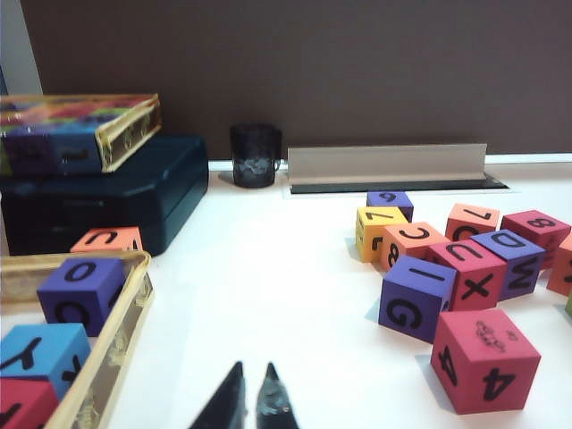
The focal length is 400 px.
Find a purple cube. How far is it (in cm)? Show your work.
Pixel: (523, 256)
Edges: (500, 229), (530, 292)
Apparent size = √((530 − 500)² + (292 − 229)²) = 70 px
True size ≈ 6.9 cm
Depth = focal length × true size / apparent size = 400 × 6.9 / 70 = 39.4 cm
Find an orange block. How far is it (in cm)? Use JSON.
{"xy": [100, 239], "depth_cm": 42.6}
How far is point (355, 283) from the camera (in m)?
0.44
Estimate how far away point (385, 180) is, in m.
0.74
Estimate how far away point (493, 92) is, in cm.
74.4
